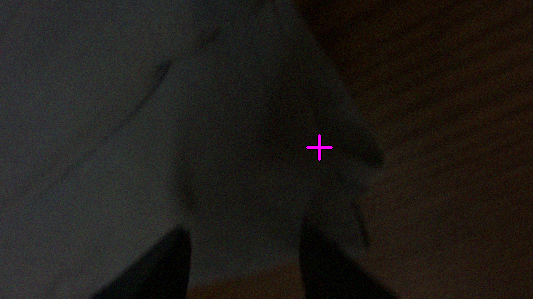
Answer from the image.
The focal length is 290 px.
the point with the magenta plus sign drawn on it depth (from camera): 3.7 in.
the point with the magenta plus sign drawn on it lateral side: Right.
